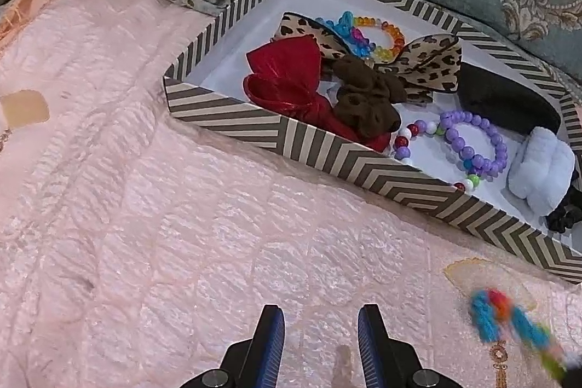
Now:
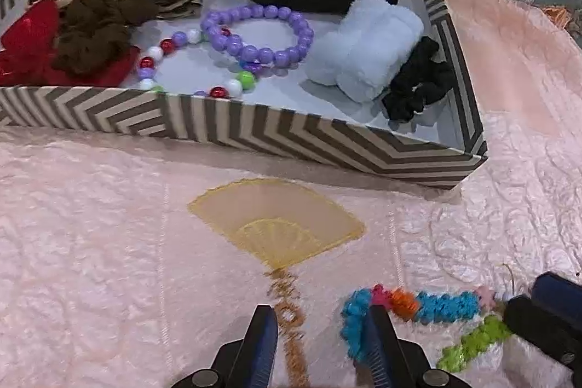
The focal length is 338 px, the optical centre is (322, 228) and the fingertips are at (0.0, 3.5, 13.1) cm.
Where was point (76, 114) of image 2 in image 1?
[367, 173]
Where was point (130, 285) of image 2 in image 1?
[409, 323]
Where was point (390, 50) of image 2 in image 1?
[564, 183]
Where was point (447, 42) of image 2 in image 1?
out of view
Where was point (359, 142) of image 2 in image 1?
[549, 248]
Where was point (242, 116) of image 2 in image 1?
[486, 214]
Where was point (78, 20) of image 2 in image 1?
[362, 84]
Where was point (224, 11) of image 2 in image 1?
[451, 112]
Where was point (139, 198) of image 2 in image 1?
[411, 257]
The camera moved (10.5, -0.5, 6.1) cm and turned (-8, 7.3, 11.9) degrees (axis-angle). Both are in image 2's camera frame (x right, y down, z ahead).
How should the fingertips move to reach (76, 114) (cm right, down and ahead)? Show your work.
Same point in image 1: (367, 173)
Lens distortion: too large to triangulate
Estimated depth ≈ 11.7 cm
Right of the camera ≈ -11.2 cm
Down from the camera ≈ -5.2 cm
From the fingertips = (right, down, depth) - fingertips = (-11.2, -5.2, 11.7) - (0.0, 3.5, 13.1) = (-11.2, -8.7, -1.4) cm
Between the fingers? no
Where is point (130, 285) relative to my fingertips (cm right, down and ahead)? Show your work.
Same point in image 1: (409, 323)
Lens distortion: too large to triangulate
Estimated depth ≈ 11.5 cm
Right of the camera ≈ -7.5 cm
Down from the camera ≈ 2.2 cm
From the fingertips = (right, down, depth) - fingertips = (-7.5, 2.2, 11.5) - (0.0, 3.5, 13.1) = (-7.5, -1.3, -1.6) cm
Between the fingers? no
